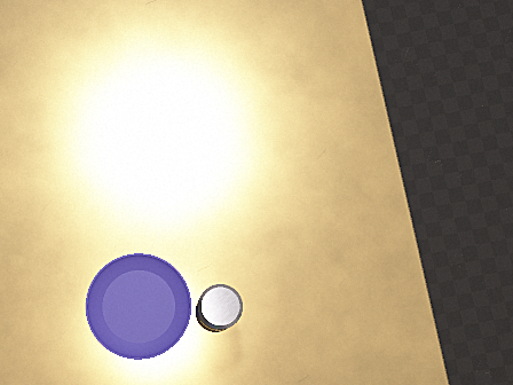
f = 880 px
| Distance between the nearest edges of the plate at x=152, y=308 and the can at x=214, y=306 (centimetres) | 0.5cm |
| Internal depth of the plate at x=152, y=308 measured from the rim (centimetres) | 1.0cm |
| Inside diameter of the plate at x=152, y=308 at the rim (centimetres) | 13.4cm |
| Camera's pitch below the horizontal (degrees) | 78° |
